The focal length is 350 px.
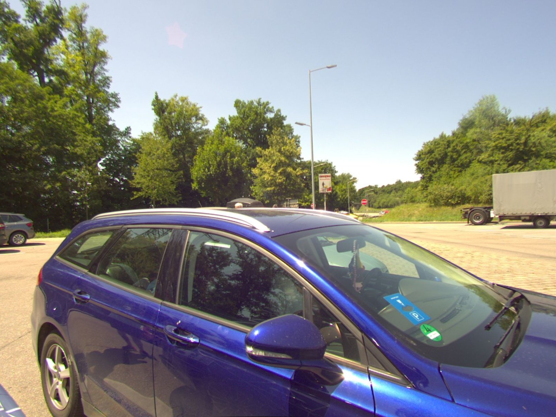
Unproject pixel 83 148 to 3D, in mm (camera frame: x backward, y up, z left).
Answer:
(-25253, 4351, 14611)

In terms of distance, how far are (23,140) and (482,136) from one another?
4969 cm

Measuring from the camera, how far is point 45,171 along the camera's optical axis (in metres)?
25.0

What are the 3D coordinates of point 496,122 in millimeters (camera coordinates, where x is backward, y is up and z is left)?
(-43213, 10115, -26241)

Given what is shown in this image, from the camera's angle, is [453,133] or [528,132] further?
[453,133]

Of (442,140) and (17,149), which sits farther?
(442,140)

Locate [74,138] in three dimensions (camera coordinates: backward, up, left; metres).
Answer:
(-27.25, 5.48, 16.51)

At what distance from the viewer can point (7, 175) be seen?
23.8m

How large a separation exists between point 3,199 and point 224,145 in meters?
19.7

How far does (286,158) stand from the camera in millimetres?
24899

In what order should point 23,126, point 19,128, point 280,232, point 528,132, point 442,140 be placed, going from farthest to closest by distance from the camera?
1. point 442,140
2. point 528,132
3. point 23,126
4. point 19,128
5. point 280,232

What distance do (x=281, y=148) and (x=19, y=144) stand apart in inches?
758

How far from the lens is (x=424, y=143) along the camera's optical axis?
174 ft

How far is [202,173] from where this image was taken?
34.2 m

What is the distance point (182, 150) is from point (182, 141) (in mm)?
3609

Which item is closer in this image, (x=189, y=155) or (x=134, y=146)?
(x=134, y=146)

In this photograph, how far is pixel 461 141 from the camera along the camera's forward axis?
49.9 metres

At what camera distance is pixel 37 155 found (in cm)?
2370

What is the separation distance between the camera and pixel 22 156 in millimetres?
24707

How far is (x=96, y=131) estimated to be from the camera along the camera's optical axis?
3402cm

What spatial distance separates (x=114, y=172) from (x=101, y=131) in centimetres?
425

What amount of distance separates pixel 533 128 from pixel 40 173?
52.4 meters

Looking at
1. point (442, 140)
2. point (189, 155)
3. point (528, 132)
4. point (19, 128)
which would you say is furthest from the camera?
point (189, 155)
